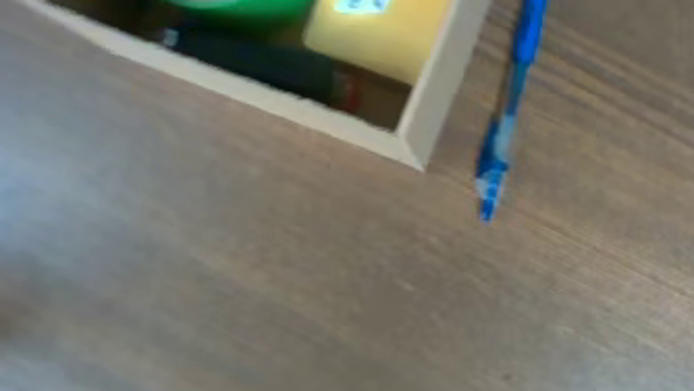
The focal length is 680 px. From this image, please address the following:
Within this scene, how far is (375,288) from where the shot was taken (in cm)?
37.1

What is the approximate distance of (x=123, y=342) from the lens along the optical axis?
39.7 cm

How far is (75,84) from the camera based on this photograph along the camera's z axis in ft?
1.368

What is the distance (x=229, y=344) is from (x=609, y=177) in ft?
0.747

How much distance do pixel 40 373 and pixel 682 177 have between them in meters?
0.371

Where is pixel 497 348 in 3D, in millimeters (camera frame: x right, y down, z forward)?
(81, 82, 355)

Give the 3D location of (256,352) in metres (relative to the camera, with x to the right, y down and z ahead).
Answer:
(-0.048, 0.086, 0.382)

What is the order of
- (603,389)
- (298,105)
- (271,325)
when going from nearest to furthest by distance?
1. (298,105)
2. (603,389)
3. (271,325)

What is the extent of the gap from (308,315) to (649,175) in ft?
0.661

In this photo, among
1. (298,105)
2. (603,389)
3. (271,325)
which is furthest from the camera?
(271,325)

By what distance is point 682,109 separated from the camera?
346 mm

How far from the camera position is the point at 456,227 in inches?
14.39

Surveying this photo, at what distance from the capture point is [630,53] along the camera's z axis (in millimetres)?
354

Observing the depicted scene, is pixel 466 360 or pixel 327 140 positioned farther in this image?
pixel 327 140

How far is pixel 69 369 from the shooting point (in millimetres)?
402

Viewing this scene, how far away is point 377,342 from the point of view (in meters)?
0.369

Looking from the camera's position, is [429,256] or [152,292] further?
[152,292]

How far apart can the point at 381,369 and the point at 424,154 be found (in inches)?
4.66

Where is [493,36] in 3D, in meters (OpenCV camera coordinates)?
(0.082, -0.089, 0.371)

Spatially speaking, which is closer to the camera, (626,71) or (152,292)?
(626,71)

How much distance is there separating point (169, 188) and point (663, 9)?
0.967 feet

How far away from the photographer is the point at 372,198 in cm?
37.6

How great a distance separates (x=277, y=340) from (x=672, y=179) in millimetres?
233
